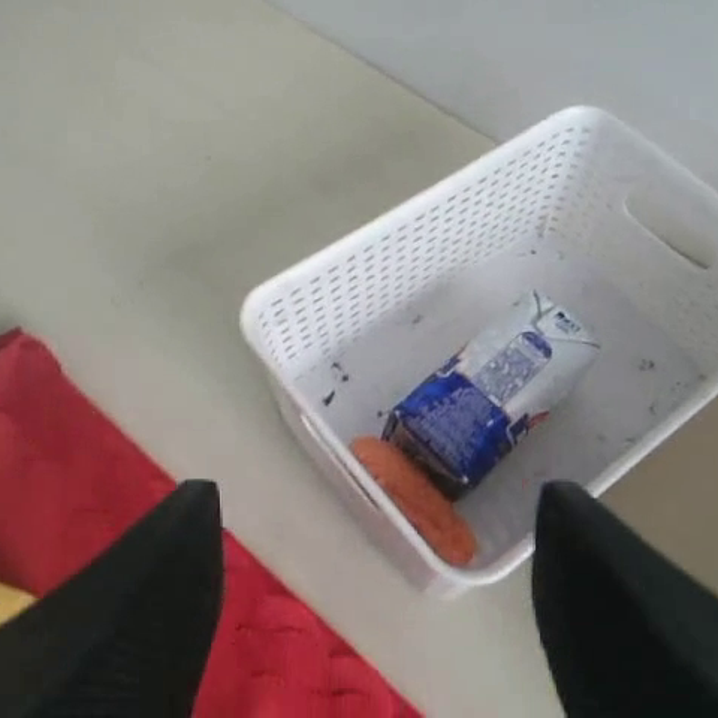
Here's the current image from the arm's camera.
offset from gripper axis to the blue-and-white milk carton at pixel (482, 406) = 4.6 cm to the right; 6.9 cm down
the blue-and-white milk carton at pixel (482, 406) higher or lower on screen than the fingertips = higher
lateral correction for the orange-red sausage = 1.7 cm to the right
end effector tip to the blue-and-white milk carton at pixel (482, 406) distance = 20.3 cm
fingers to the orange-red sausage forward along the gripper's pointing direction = 17.2 cm
